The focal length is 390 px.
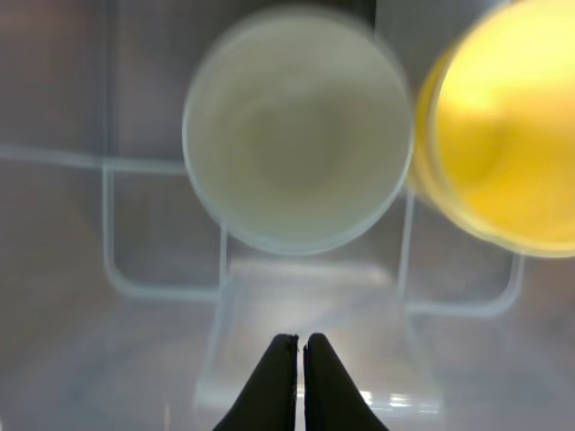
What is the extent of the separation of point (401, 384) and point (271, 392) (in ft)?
0.66

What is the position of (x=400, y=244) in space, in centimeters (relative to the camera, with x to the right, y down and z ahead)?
(6.5, 1.7, 22.1)

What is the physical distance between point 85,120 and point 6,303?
0.12 metres

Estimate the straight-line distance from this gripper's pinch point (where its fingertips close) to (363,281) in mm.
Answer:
138

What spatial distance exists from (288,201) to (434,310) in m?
0.11

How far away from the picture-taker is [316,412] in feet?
0.21

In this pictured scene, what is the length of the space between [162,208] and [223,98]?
0.07 meters

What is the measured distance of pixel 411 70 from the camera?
8.05 inches

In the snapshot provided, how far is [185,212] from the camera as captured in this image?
22.2 centimetres

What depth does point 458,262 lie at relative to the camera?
22.2cm

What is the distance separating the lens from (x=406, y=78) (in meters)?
0.20

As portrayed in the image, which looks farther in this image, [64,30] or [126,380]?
[126,380]

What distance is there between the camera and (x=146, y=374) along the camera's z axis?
0.24 meters

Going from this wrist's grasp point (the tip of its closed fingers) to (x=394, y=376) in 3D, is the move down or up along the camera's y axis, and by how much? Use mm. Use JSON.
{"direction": "down", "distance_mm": 64}

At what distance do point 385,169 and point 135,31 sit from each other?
0.15m

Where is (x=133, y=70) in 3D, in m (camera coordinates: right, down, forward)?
(-0.083, -0.078, 0.209)

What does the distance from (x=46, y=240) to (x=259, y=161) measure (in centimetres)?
13.3

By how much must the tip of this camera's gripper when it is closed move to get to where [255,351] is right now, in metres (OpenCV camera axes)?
(-0.019, 0.048, 0.140)

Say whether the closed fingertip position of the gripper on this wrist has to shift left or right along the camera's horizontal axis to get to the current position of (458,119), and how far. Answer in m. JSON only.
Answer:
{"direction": "right", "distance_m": 0.088}

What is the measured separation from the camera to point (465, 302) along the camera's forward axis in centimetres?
22.6

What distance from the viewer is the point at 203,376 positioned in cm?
23.9

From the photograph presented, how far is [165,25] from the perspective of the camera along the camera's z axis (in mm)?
205

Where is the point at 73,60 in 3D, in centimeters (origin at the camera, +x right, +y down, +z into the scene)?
(-11.5, -8.4, 20.9)

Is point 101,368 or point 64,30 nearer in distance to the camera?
point 64,30
